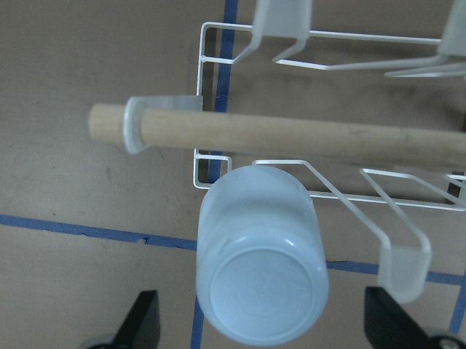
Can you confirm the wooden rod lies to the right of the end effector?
Yes.
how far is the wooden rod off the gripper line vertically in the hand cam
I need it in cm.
Up: 7.3cm.
